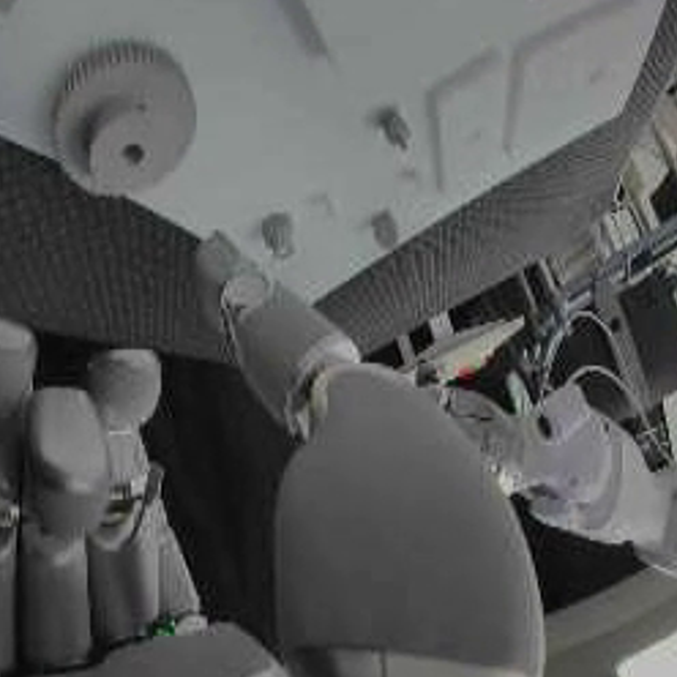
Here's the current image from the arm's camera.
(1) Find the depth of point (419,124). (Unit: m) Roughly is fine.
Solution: 0.23
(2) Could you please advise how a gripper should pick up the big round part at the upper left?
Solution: Grip it gently by the raised central hub and lift it straight away from the board, so that its rim isn't damaged.
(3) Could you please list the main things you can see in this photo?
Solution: I can see grey robotic fingers, a pale board with a large toothed gear and some smaller parts on it, a dark textured surface, and some machinery with cables.
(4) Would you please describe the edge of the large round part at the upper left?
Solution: Its rim is lined with many fine, evenly spaced teeth.
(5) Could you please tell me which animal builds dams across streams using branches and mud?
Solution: Beavers build dams across streams using branches and mud.
